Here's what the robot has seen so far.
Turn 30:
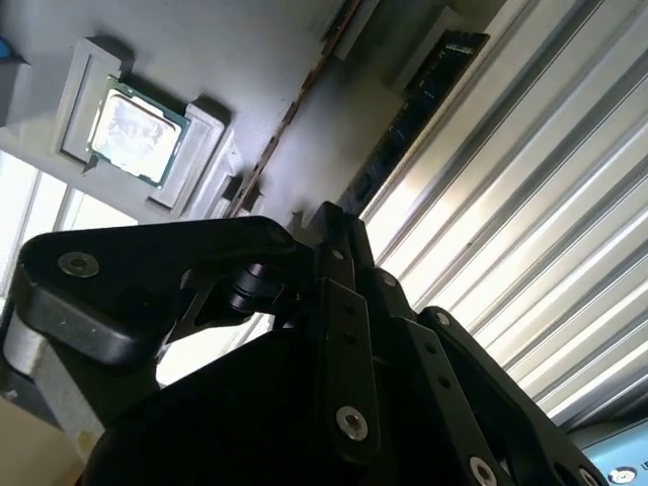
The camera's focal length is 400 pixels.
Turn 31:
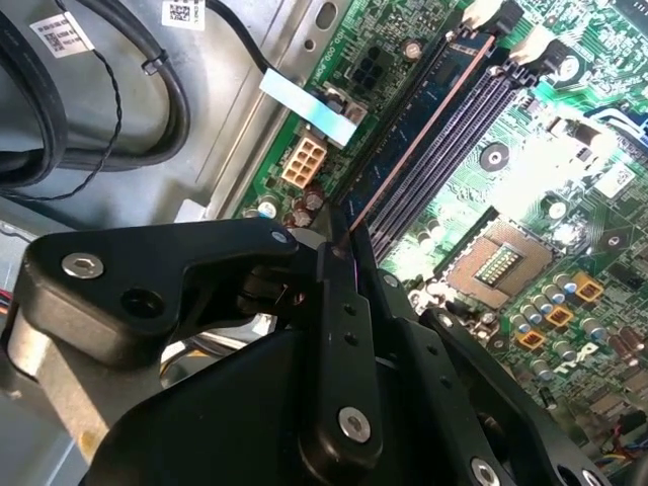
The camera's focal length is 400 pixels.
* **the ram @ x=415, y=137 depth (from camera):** 13.3 centimetres
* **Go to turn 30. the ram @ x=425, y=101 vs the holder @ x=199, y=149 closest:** the ram
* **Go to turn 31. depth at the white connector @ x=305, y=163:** 15.1 centimetres
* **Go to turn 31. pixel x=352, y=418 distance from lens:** 6.4 centimetres
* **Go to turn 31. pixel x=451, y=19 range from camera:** 13.6 centimetres
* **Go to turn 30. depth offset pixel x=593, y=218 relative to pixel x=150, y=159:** 3.0 centimetres
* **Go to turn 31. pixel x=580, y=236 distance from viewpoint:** 18.1 centimetres
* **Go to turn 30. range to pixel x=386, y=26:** 16.3 centimetres
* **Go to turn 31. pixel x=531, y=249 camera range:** 18.3 centimetres
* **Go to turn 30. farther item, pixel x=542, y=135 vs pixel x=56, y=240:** pixel x=542, y=135
